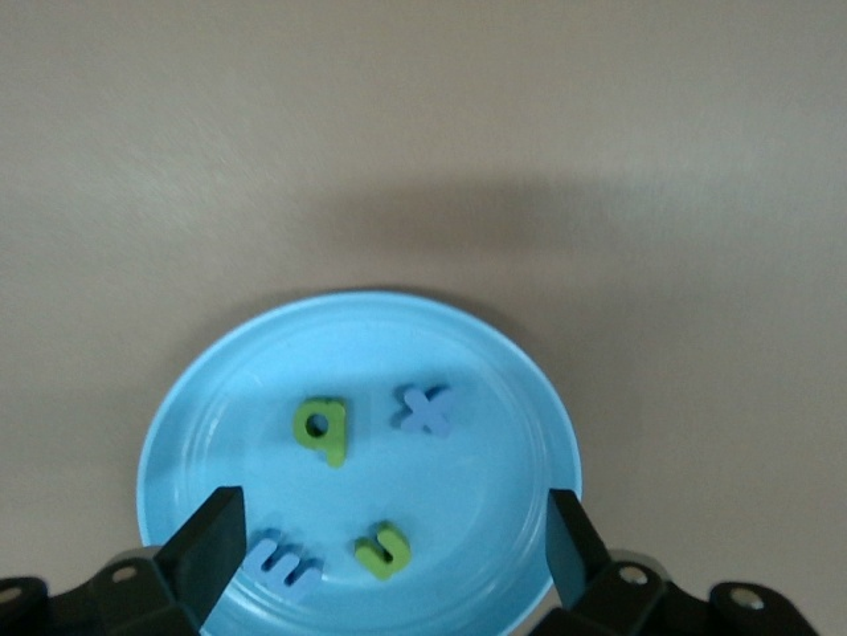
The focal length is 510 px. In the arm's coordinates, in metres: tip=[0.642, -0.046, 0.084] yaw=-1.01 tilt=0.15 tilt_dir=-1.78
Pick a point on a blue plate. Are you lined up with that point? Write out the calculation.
Blue plate: pixel (463, 493)
Going straight down, the gripper lands at: (387, 420)
Gap right in the image ≈ 0.037 m
Gap up in the image ≈ -0.042 m
Image right, in the arm's axes = (cos(yaw), sin(yaw)) = (cos(-1.01), sin(-1.01)) = (0.532, -0.847)
Image up, in the arm's axes = (-sin(yaw), cos(yaw)) = (0.847, 0.532)
Move = gap right × image right + gap up × image up = 0.037 × (0.532, -0.847) + (-0.042) × (0.847, 0.532) = (-0.016, -0.054) m
Target = tip + move = (0.642, -0.046) + (-0.016, -0.054) = (0.626, -0.100) m
Distance to move = √((-0.016)² + (-0.054)²) = 0.056 m
Lined up (within 0.02 m)? 0.056 ≥ 0.02, so no
